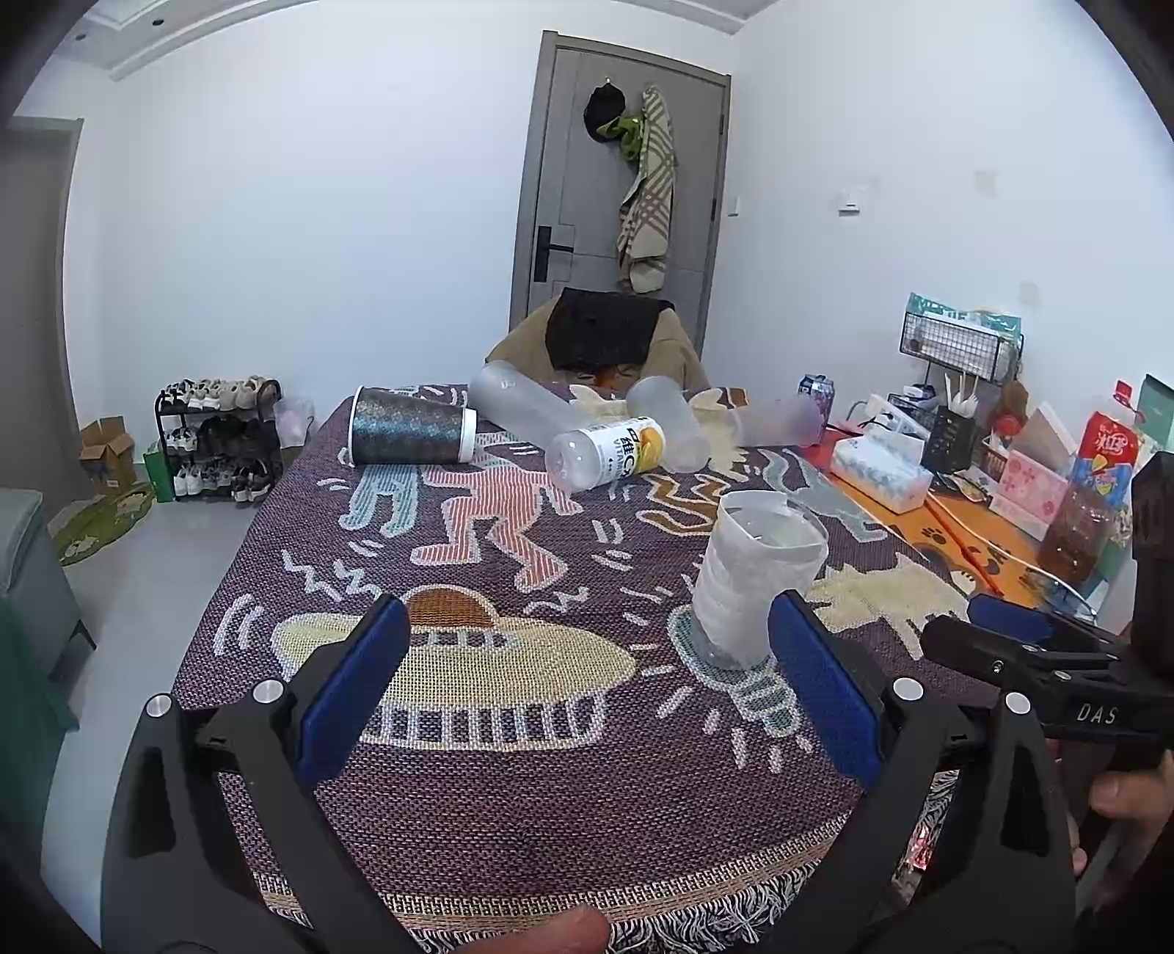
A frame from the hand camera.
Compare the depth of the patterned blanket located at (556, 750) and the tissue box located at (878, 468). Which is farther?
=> tissue box
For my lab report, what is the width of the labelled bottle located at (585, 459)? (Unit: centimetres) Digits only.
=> 5.8
